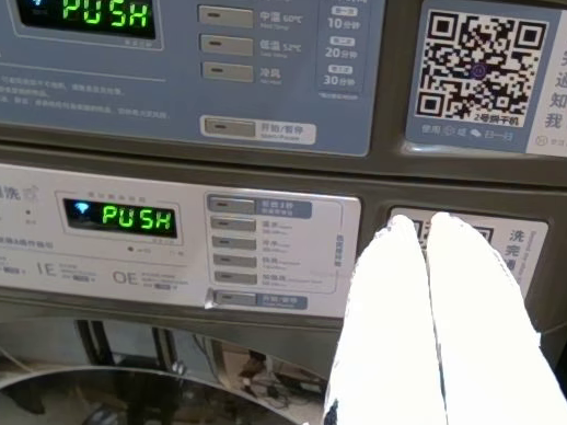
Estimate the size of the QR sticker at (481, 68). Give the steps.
True size: about 6.2 cm
Edge pixels: (421, 62), (536, 75)
Size in the image = sqrt((536 - 421)^2 + (75 - 62)^2) = 116 px
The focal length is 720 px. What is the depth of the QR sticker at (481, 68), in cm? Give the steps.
Depth = focal length * true size / size in the image = 720 * 6.2 / 116 = 38.5 cm
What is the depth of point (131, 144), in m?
0.415
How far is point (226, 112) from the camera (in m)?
0.398
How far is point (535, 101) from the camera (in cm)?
39.4
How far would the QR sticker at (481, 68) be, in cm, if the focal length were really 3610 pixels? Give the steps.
Depth = focal length * true size / size in the image = 3610 * 6.2 / 116 = 192.9 cm
